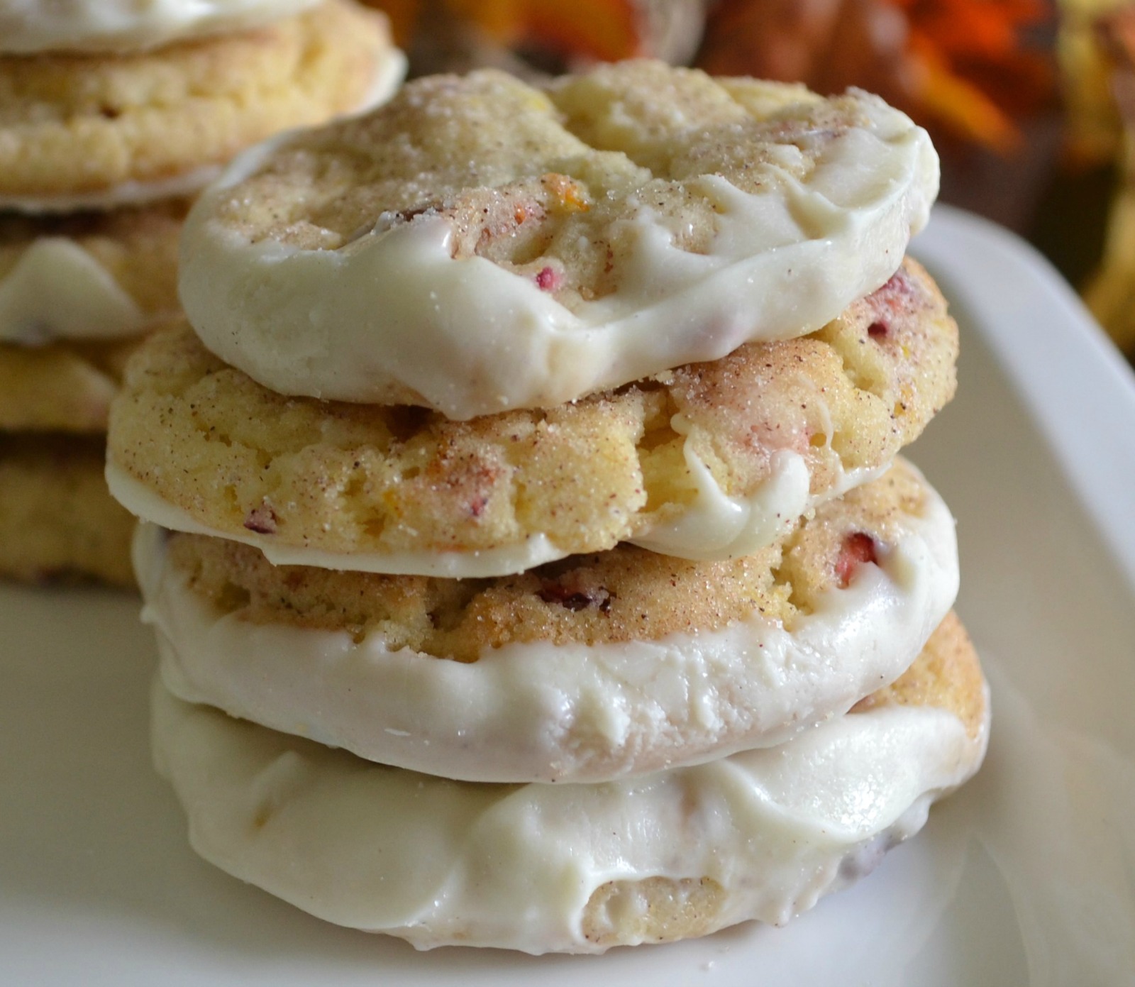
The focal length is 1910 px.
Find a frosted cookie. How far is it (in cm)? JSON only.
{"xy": [545, 460], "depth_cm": 15.0}
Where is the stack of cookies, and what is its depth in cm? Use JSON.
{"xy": [556, 512], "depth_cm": 14.8}
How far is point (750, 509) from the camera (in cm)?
15.1
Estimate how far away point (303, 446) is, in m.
0.156
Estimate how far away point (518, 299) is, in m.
0.147
